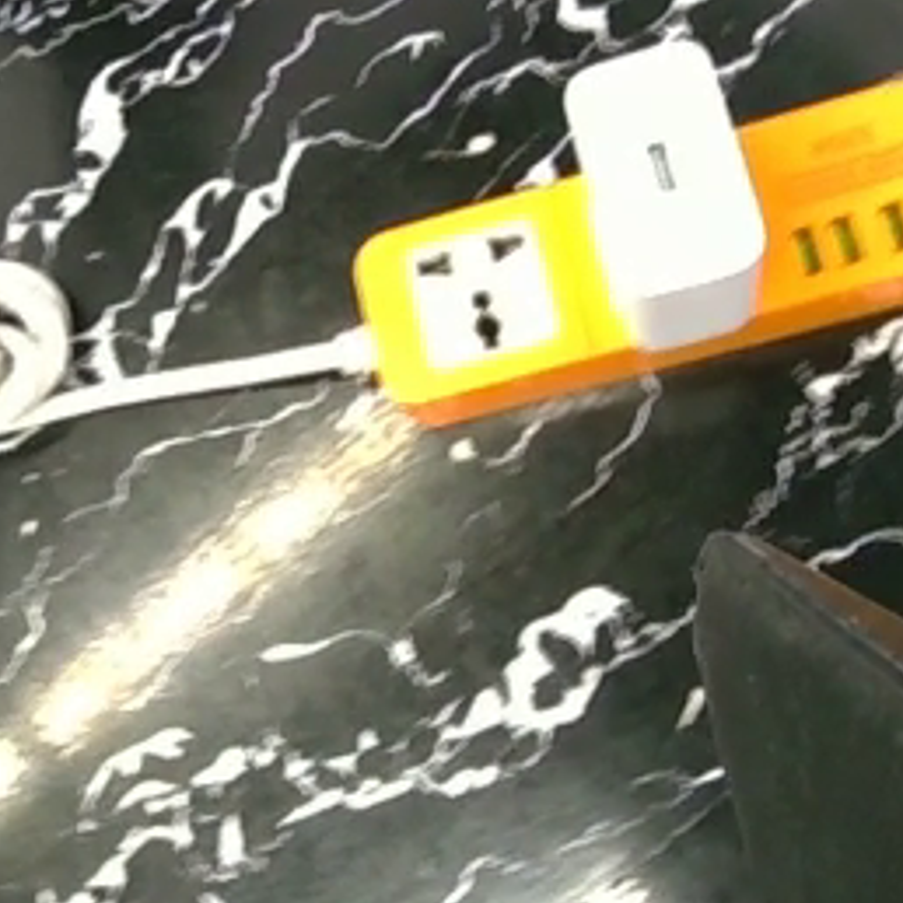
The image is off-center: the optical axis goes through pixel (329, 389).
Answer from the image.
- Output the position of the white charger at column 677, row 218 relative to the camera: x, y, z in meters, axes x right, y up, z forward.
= (0.074, 0.036, 0.293)
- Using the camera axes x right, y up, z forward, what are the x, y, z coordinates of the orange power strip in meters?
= (0.042, 0.020, 0.357)
